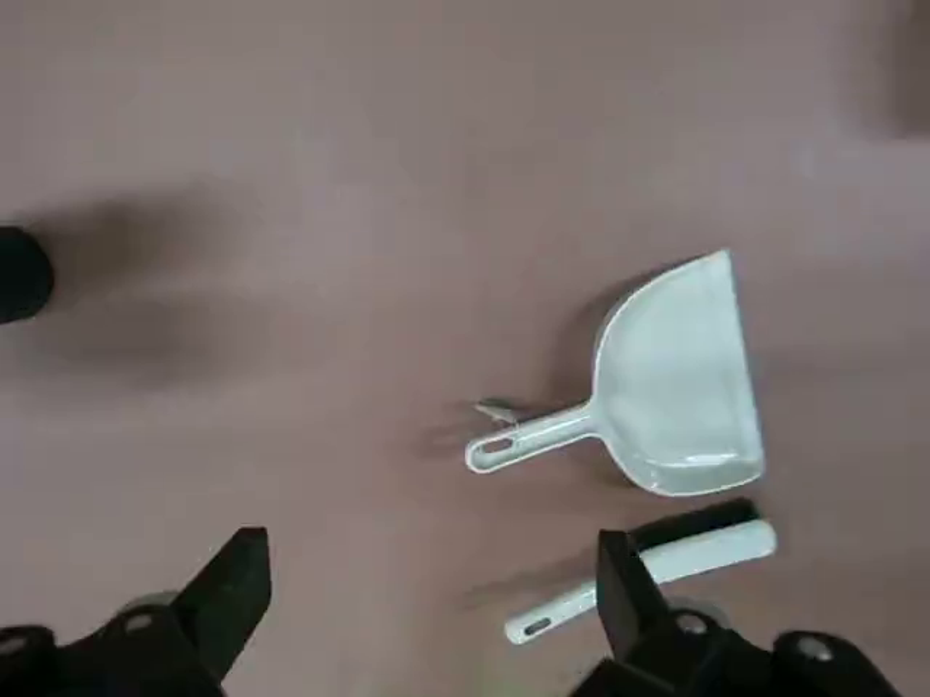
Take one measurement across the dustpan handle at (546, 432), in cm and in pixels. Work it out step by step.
Actual size ≈ 13.6 cm
Endpoints: (466, 461), (591, 417)
Apparent size = √((591 - 466)² + (461 - 417)²) = 133 px
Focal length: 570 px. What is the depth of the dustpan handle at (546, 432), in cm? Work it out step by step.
Distance from the camera = focal length · actual size / apparent size = 570 · 13.6 / 133 = 58.3 cm
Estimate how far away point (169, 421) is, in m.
0.597
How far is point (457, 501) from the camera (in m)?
0.610
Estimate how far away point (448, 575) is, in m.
0.625
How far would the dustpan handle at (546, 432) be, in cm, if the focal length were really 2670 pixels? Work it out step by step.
Distance from the camera = focal length · actual size / apparent size = 2670 · 13.6 / 133 = 273.0 cm
